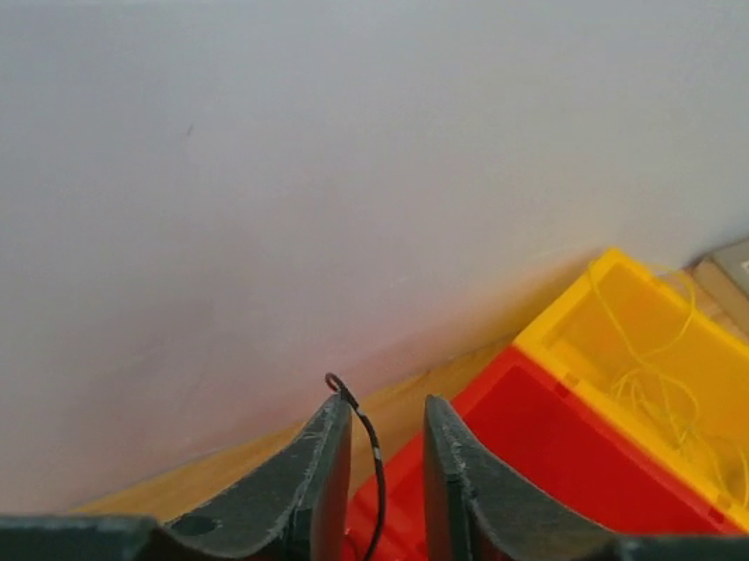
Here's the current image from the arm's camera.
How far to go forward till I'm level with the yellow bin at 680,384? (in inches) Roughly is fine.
5

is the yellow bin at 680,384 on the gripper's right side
yes

